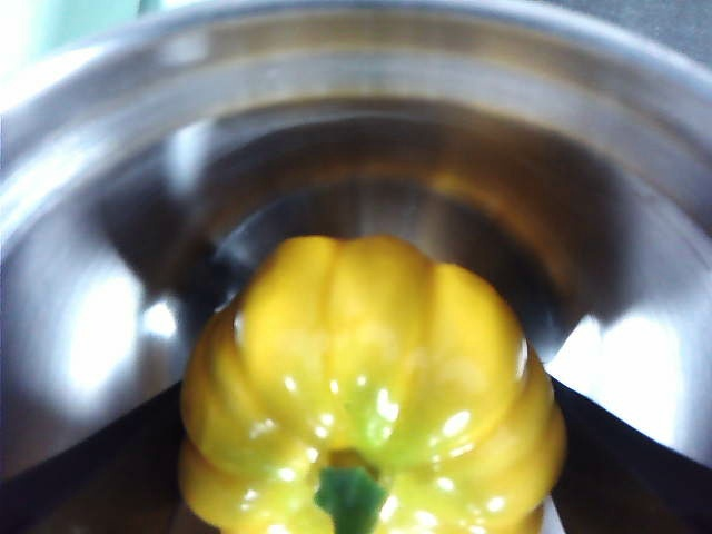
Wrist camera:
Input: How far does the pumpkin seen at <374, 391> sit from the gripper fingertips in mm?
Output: 51 mm
